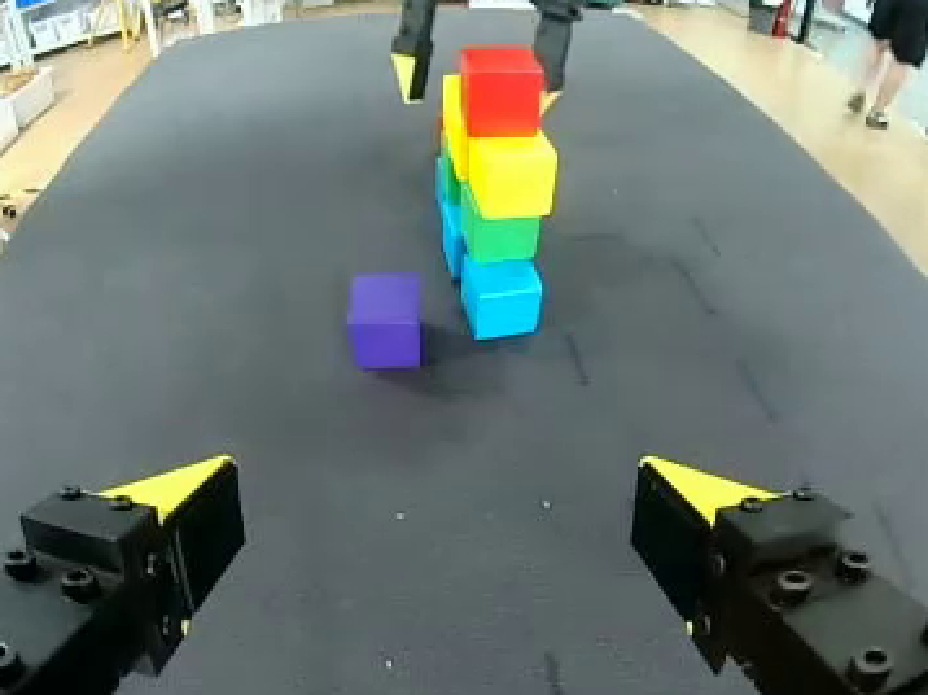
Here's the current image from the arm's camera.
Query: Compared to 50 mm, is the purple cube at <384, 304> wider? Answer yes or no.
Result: no
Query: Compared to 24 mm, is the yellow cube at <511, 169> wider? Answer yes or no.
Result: yes
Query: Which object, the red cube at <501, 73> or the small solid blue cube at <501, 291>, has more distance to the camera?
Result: small solid blue cube
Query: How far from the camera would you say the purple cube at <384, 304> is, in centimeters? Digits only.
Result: 23.2
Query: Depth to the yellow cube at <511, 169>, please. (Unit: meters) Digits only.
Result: 0.216
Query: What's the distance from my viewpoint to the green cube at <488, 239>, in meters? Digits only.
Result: 0.239
